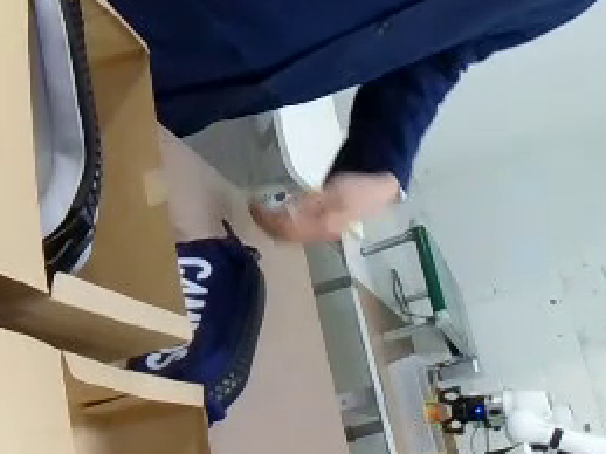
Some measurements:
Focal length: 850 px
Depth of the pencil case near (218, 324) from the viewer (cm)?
71.3

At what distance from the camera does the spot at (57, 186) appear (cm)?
46.4

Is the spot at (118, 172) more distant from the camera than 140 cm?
No

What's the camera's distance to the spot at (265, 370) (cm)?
98.4

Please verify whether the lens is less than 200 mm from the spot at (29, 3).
No

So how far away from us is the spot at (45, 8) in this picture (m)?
0.504

